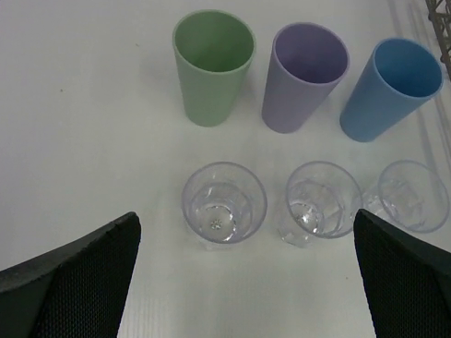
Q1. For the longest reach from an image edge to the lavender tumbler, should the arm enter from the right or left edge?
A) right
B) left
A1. B) left

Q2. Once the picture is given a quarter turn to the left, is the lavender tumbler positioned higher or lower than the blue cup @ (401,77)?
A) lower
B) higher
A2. A) lower

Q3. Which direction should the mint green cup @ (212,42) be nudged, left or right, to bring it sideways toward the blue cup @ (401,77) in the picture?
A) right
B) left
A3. A) right

